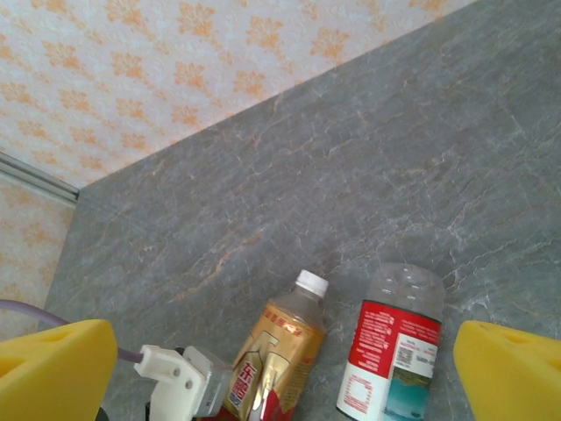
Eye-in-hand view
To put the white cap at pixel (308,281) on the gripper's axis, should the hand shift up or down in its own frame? Move down.
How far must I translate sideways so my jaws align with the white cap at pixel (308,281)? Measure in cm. Probably 2.4cm to the right.
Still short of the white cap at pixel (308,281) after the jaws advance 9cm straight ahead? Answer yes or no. Yes
